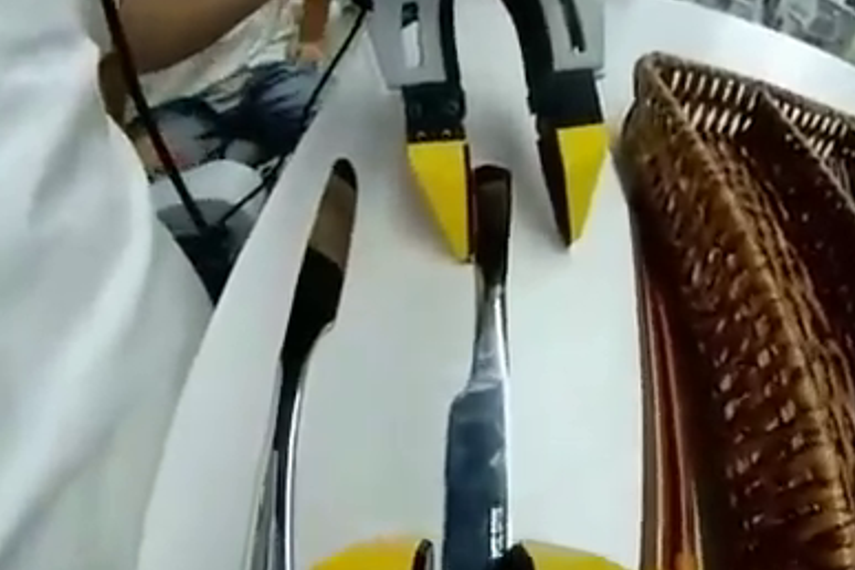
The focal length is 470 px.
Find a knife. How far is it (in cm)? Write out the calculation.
Location: (473, 473)
Edge pixels: (448, 450), (505, 452)
Apparent size = √((505 − 448)² + (452 − 450)²) = 57 px
Real size ≈ 1.8 cm
Depth = focal length × real size / apparent size = 470 × 1.8 / 57 = 14.8 cm
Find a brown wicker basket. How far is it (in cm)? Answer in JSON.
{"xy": [827, 252], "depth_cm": 16.5}
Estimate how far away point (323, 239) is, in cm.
19.5
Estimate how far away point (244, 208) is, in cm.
34.9
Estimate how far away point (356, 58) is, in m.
0.317
